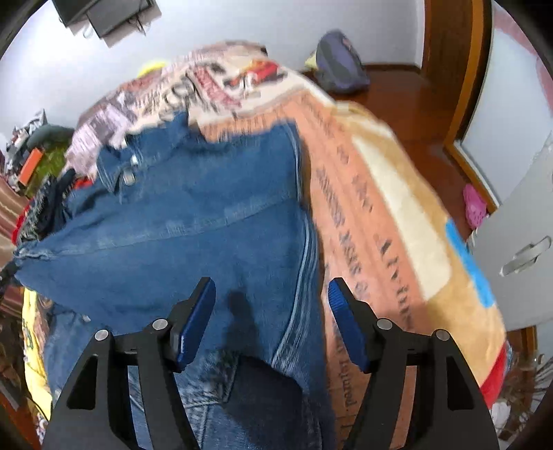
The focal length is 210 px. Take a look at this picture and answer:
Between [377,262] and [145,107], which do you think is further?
[145,107]

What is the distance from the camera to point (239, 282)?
0.153m

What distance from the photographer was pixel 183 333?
67 mm

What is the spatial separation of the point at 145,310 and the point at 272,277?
0.368ft

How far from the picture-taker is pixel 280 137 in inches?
7.95

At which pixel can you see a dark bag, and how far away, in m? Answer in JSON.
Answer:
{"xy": [340, 62], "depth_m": 0.974}

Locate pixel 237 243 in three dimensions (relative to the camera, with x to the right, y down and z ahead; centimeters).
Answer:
(-2.6, 1.2, 17.2)

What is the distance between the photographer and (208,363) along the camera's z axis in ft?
0.381

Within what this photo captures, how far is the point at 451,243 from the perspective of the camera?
0.154 m

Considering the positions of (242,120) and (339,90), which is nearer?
(242,120)

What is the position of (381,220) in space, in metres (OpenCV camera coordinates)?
(0.097, -0.007, 0.166)

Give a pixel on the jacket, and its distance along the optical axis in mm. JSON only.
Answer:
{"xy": [193, 228], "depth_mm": 196}

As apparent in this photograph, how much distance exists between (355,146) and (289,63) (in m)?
1.445

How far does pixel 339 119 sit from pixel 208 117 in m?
0.229

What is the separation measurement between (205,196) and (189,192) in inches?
1.17

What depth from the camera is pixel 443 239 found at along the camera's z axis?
155 mm

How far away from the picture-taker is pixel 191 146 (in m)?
0.270

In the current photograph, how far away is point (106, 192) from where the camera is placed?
0.262 meters

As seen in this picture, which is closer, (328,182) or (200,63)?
(328,182)
